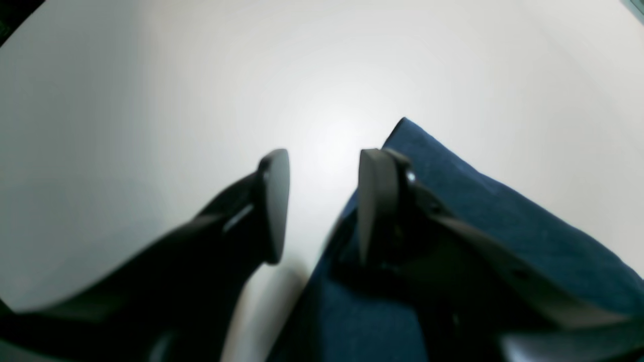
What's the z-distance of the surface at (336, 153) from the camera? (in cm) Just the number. 19.7
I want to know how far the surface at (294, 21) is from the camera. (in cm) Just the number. 23.8
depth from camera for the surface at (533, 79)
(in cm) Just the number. 26.2
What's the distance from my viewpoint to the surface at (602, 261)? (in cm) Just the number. 20.1
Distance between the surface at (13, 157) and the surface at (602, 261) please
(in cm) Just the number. 40.8
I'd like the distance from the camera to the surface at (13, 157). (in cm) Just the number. 16.4
